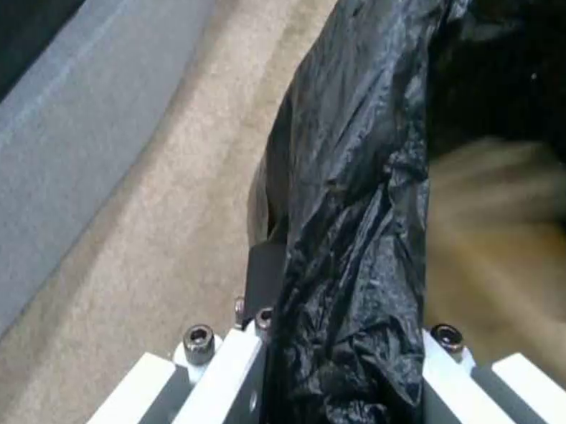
Q1. Need to know if the spot at (92, 261) is further from the camera than the spot at (106, 16).
1. No 2. Yes
A1. 2. Yes

Q2. The spot at (36, 8) or the spot at (192, 266), which one's closer?
1. the spot at (192, 266) 2. the spot at (36, 8)
A2. 2. the spot at (36, 8)

Q3. Quick one: depth of the spot at (14, 200)?
1. 14.8 cm 2. 55.7 cm 3. 35.8 cm 4. 23.0 cm
A3. 3. 35.8 cm

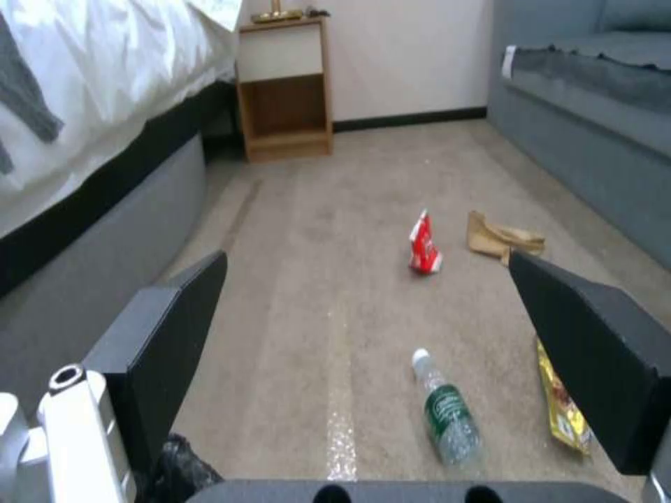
Q4. Need to know if the spot at (298, 140) is further from the camera than the spot at (330, 308).
1. Yes 2. No
A4. 1. Yes

Q5. The spot at (525, 416) or the spot at (288, 186), which one's closer?
1. the spot at (288, 186) 2. the spot at (525, 416)
A5. 2. the spot at (525, 416)

Q6. Quick one: depth of the spot at (242, 40)?
1. 475.4 cm 2. 258.7 cm 3. 140.8 cm
A6. 3. 140.8 cm

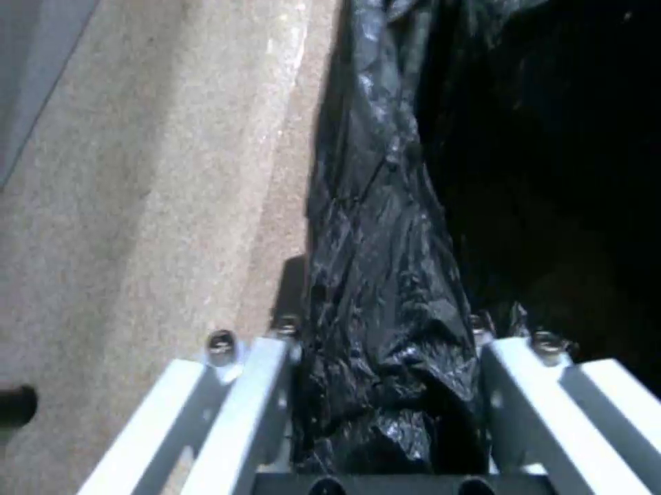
Q7. Need to know if the spot at (283, 100) is further from the camera than the spot at (135, 312).
1. No 2. Yes
A7. 2. Yes

Q8. Quick one: depth of the spot at (250, 120)?
1. 38.4 cm 2. 17.6 cm 3. 8.1 cm
A8. 1. 38.4 cm

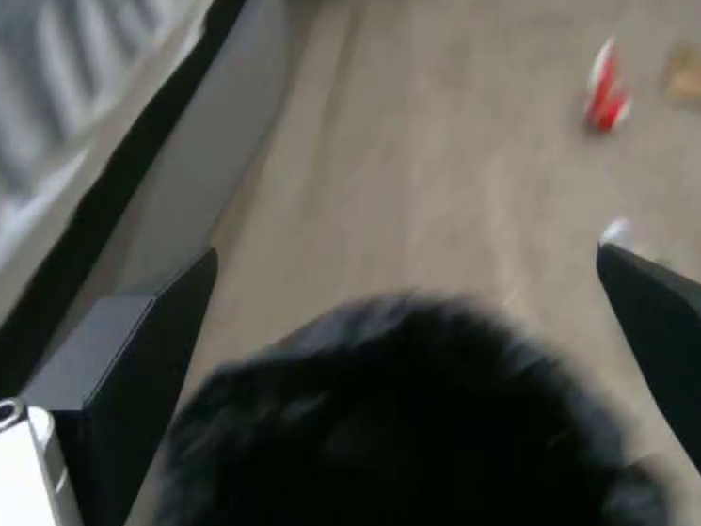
Q9. Need to know if the spot at (402, 0) is further from the camera than the spot at (332, 143).
1. No 2. Yes
A9. 2. Yes

Q10. Quick one: depth of the spot at (574, 238)?
1. 118.8 cm 2. 69.2 cm
A10. 2. 69.2 cm

